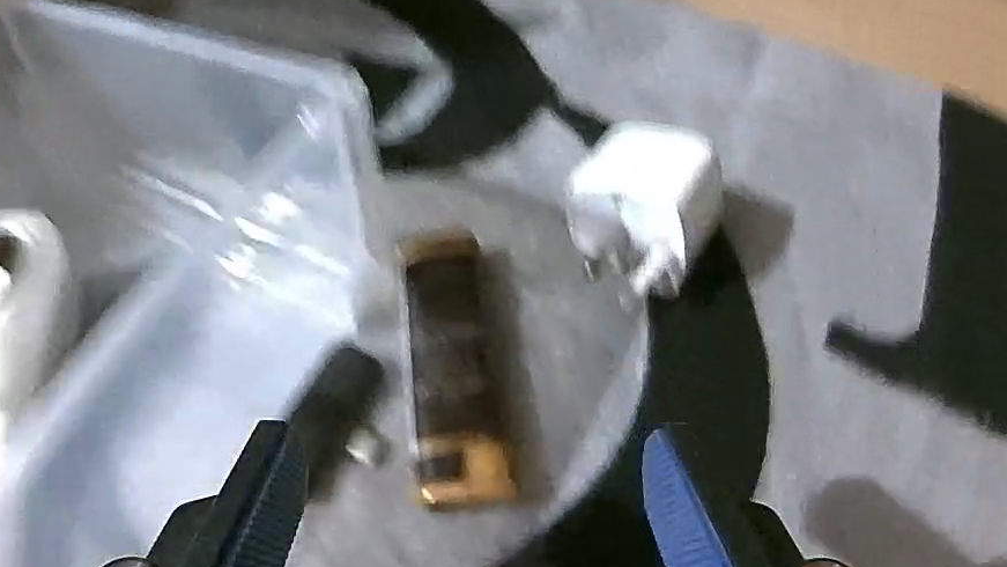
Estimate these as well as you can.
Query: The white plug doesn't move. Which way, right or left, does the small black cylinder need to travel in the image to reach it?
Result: right
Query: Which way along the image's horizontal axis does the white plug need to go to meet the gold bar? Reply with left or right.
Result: left
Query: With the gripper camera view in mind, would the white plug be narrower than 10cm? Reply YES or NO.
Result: YES
